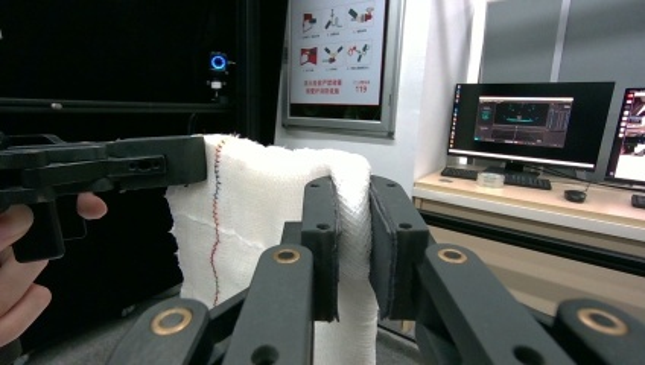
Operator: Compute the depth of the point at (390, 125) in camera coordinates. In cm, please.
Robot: 139.2 cm
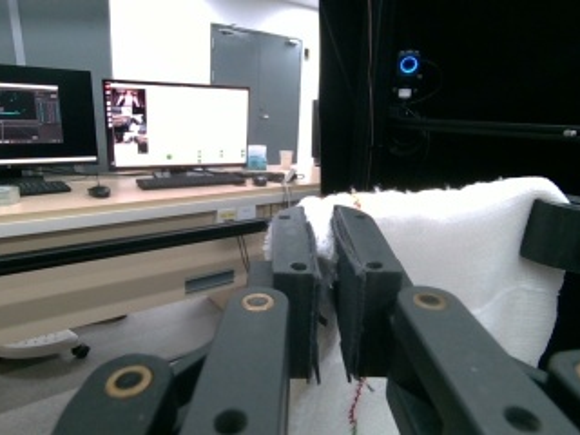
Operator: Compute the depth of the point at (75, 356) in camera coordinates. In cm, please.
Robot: 159.7 cm
